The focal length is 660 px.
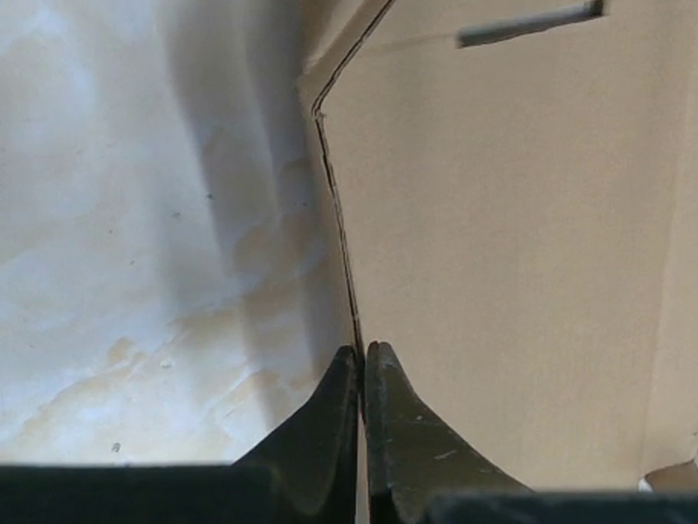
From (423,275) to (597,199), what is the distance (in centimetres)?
6.1

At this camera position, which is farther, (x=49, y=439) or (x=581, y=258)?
(x=581, y=258)

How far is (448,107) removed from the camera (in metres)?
0.17

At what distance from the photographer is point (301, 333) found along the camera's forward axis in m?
0.17

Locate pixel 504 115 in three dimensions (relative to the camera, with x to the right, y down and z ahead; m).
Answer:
(0.041, -0.038, 0.172)

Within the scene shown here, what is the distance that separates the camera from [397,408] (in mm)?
104

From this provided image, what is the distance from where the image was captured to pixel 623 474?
26.4 cm

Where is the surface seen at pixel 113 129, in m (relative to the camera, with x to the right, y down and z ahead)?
(-0.047, -0.027, 0.134)

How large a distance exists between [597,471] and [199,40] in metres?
0.22

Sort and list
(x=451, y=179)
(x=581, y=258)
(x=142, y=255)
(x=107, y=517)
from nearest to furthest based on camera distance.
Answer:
(x=107, y=517) < (x=142, y=255) < (x=451, y=179) < (x=581, y=258)

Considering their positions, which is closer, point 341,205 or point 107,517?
point 107,517

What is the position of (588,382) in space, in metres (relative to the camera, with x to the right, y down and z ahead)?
(0.085, 0.043, 0.230)

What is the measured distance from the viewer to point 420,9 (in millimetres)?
152

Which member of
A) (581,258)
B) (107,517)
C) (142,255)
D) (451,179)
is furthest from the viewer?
(581,258)

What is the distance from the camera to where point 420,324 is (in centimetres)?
18.7

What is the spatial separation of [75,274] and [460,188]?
0.10m

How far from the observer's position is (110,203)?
139 mm

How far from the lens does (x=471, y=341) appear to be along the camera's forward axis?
0.647ft

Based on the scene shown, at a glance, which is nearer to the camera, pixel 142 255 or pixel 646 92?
pixel 142 255

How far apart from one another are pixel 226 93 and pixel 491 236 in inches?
3.31

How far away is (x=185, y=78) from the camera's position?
5.39 inches

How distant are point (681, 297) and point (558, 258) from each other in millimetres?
64
